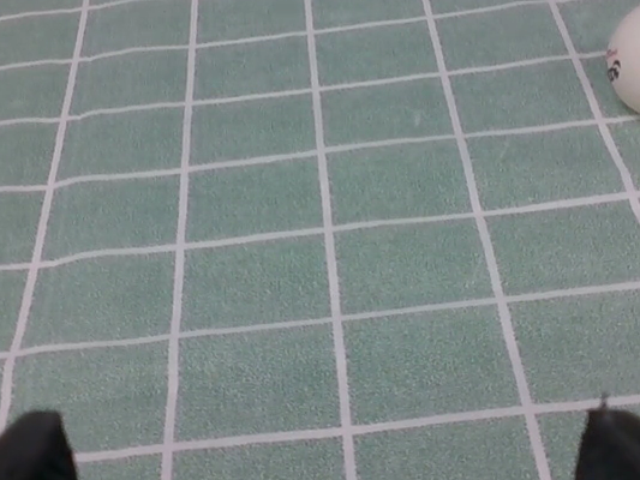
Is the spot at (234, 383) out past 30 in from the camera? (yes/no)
No.
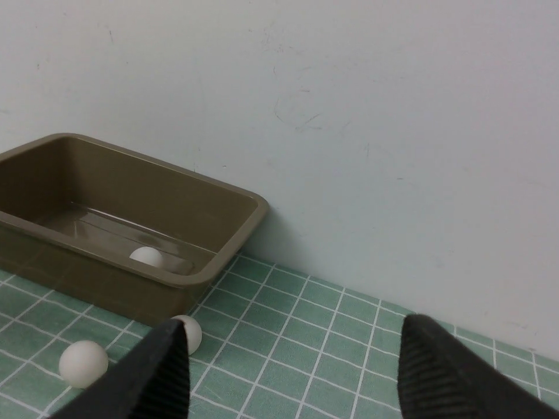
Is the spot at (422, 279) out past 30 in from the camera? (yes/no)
No.
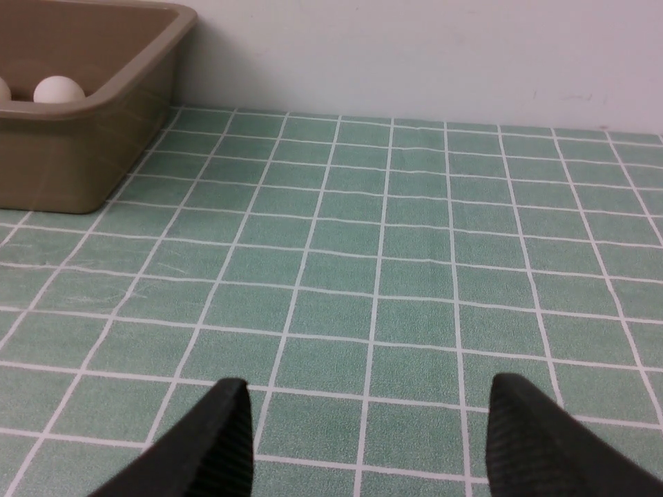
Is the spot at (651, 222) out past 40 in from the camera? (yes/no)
No.
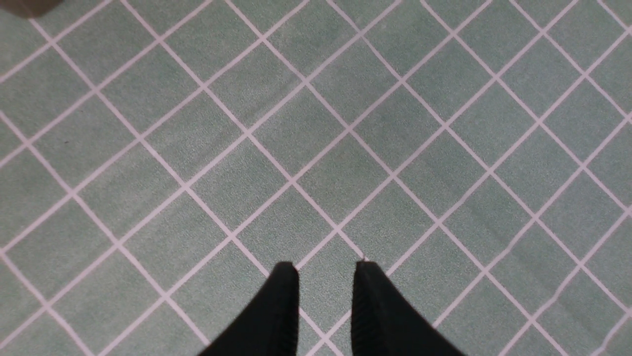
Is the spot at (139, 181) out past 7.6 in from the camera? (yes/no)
Yes.
